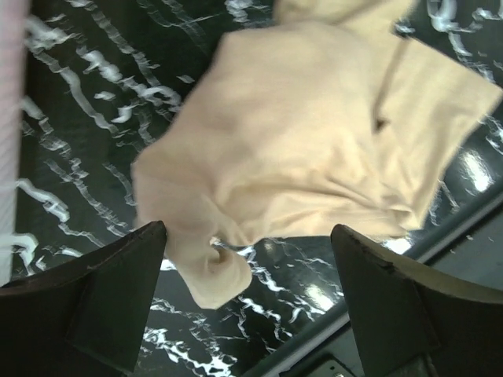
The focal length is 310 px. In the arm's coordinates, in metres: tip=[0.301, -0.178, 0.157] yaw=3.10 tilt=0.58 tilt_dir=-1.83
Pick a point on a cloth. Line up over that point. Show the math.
Cloth: pixel (275, 149)
Spot straight below the gripper: (236, 191)
Error right in the picture ≈ 0.027 m
Error up in the picture ≈ 0.028 m
Picture right, in the arm's axes = (cos(yaw), sin(yaw)) = (cos(3.10), sin(3.10)) = (-0.999, 0.042)
Picture up, in the arm's axes = (-sin(yaw), cos(yaw)) = (-0.042, -0.999)
Move = error right * picture right + error up * picture up = 0.027 * (-0.999, 0.042) + 0.028 * (-0.042, -0.999) = (-0.028, -0.027) m
Goal = tip + move = (0.301, -0.178) + (-0.028, -0.027) = (0.273, -0.205) m
Length of the move = sqrt((-0.028)^2 + (-0.027)^2) = 0.039 m
Lined up to begin with (within 0.02 m)? 0.039 >= 0.02, so no
